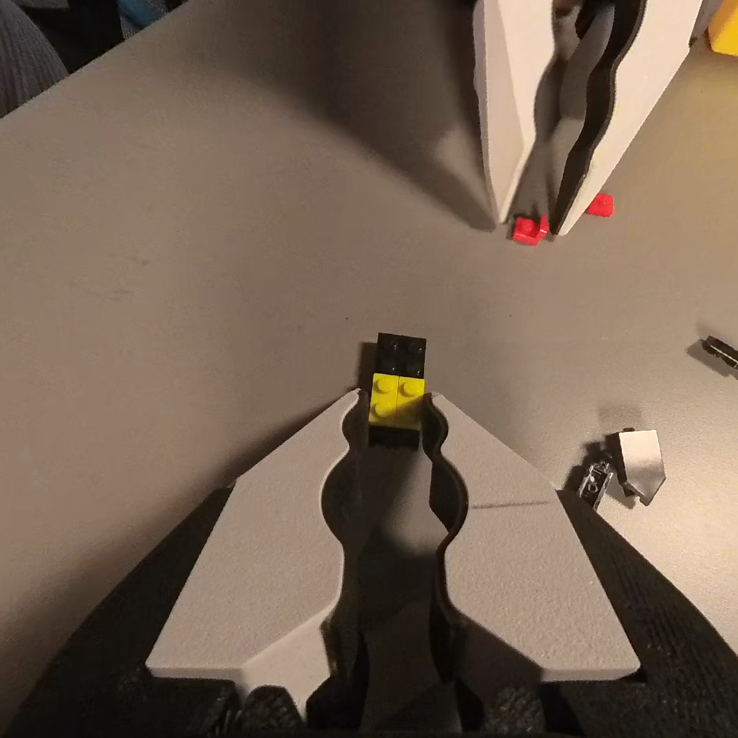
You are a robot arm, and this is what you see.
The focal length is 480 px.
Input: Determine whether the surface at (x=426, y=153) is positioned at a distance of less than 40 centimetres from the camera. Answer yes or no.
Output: yes
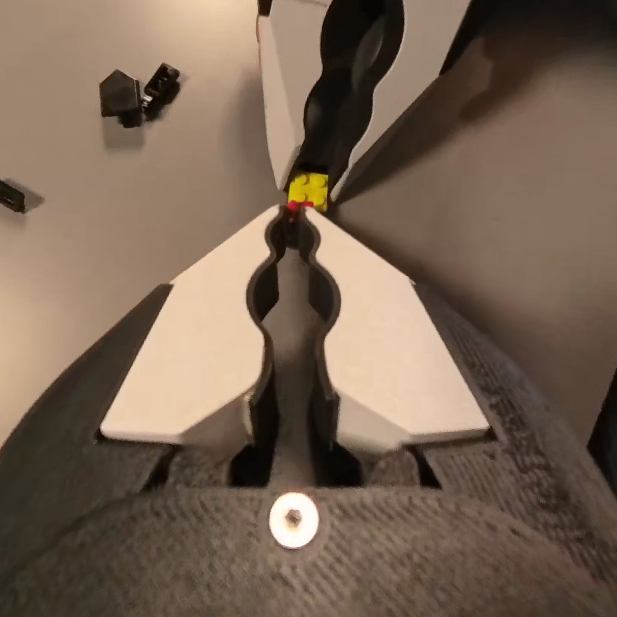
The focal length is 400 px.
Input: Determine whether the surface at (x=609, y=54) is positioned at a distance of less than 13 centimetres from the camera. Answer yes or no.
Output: no
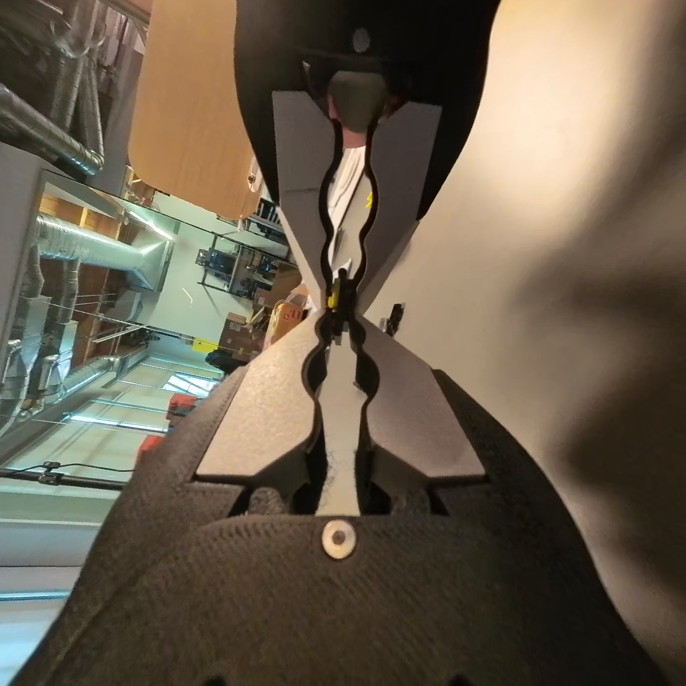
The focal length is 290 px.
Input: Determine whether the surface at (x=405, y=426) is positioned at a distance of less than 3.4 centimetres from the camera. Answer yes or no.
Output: no
